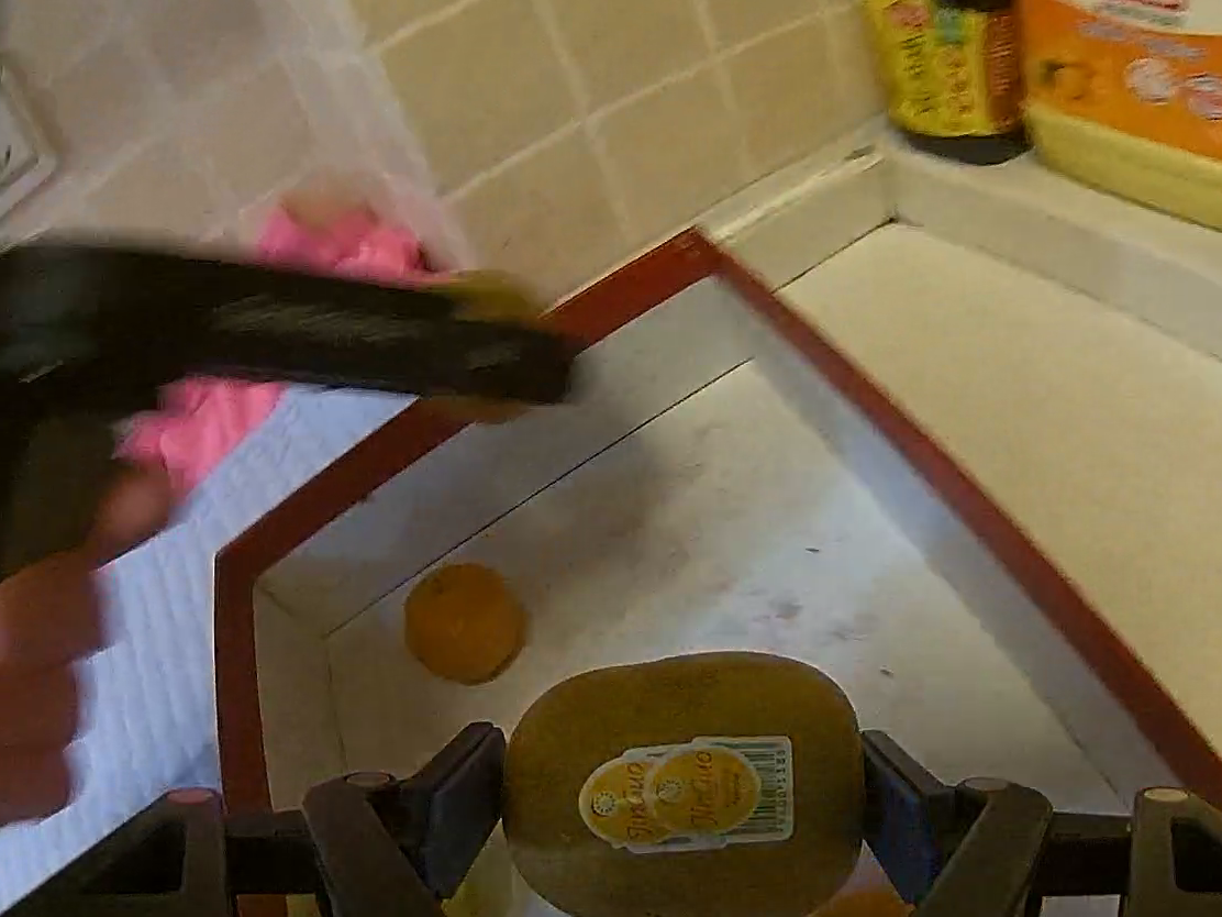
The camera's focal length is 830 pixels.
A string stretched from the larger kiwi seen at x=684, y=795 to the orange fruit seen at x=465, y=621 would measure 7 inches.
